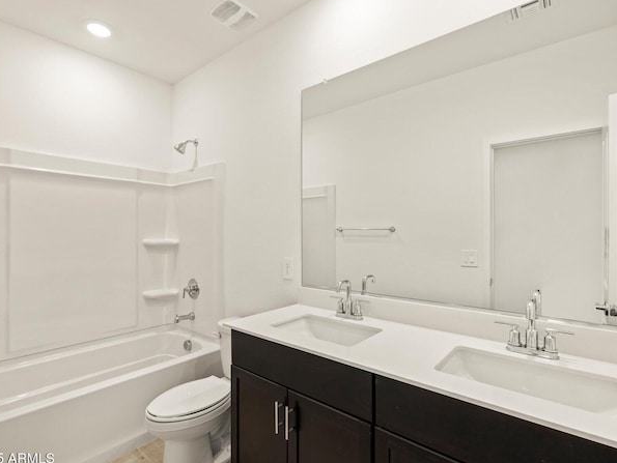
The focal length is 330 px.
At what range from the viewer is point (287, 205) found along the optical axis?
2.05 meters

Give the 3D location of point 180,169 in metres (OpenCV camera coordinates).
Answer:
(-1.13, -0.55, 2.88)

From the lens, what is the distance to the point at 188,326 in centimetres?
276

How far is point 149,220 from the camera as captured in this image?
281 cm

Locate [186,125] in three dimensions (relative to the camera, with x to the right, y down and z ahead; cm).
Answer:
(-106, -92, 284)

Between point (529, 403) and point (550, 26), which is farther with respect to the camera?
point (550, 26)

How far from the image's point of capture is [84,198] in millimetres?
2437

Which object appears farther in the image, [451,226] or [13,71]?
[13,71]

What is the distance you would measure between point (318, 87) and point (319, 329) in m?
1.35

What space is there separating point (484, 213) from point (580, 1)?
807 millimetres

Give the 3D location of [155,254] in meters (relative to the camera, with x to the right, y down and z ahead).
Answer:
(-1.33, 0.20, 2.83)

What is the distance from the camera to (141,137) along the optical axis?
281cm

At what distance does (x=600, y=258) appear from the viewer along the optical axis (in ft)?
3.76

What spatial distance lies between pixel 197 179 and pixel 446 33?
78.3 inches

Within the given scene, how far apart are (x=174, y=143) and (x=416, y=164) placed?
228 cm

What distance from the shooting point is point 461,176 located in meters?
1.43

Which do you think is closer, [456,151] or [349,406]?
[349,406]

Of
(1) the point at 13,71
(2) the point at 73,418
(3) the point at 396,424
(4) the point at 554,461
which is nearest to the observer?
(4) the point at 554,461

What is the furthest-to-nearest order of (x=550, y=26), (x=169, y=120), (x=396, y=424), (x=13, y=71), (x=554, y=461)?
1. (x=169, y=120)
2. (x=13, y=71)
3. (x=550, y=26)
4. (x=396, y=424)
5. (x=554, y=461)

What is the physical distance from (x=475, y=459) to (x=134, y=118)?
10.2 feet

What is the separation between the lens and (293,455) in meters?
1.28

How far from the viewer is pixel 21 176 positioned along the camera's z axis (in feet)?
7.07

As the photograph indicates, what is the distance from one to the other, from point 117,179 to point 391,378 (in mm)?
2534
